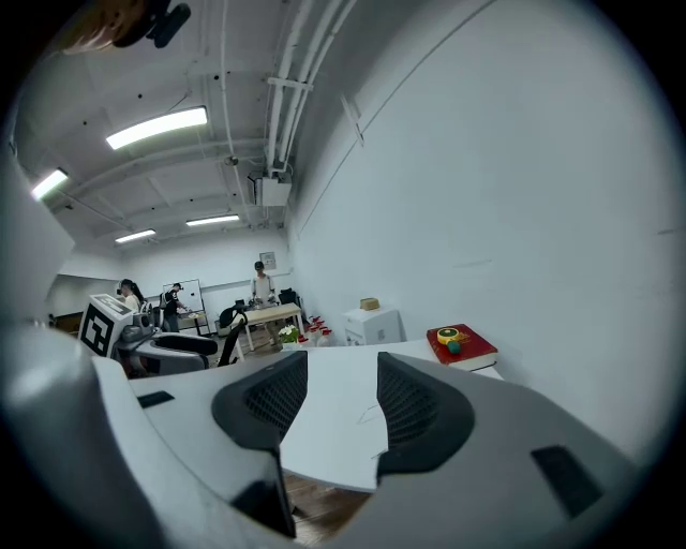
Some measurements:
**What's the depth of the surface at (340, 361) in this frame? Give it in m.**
0.65

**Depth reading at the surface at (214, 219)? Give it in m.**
3.20

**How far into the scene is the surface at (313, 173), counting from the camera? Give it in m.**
2.10

